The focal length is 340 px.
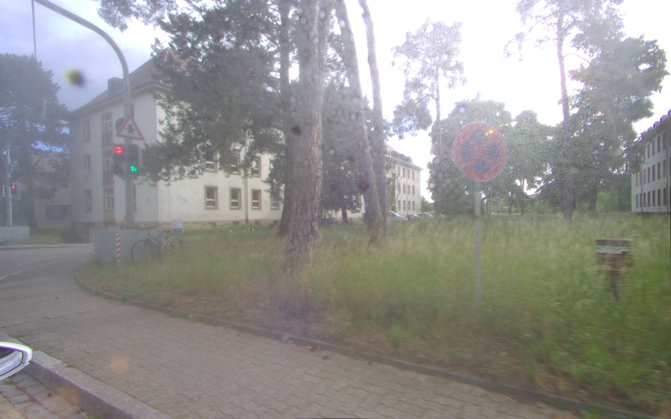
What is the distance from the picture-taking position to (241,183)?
36.1 m

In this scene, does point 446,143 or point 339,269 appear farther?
point 446,143

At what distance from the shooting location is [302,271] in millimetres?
5862

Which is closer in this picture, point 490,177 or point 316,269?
point 490,177

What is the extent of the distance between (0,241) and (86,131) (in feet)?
63.8

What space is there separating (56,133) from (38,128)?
1.34 meters

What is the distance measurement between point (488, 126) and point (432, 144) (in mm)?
52270

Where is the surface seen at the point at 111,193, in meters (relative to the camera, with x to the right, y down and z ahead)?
(-21.82, -2.09, 33.35)

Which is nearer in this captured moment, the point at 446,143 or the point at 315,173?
the point at 315,173

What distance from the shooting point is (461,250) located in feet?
17.4

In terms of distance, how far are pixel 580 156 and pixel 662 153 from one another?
14.5m

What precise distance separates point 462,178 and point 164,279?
1676 inches

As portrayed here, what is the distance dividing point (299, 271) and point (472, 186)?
1651 inches

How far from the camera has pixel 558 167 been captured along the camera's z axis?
47179 millimetres

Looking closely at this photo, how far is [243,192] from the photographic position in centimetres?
3641

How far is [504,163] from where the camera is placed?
3545mm

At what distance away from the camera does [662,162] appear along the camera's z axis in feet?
149

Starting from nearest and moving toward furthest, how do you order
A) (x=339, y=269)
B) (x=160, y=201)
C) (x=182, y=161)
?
(x=339, y=269) < (x=182, y=161) < (x=160, y=201)

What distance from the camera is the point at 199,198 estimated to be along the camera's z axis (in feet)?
104

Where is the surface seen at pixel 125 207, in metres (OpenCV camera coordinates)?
(-19.33, -0.72, 31.58)

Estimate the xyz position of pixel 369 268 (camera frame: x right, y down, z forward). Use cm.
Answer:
(45, 67, 458)

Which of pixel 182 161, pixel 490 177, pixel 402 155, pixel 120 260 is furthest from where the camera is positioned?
pixel 402 155

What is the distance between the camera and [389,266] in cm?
436
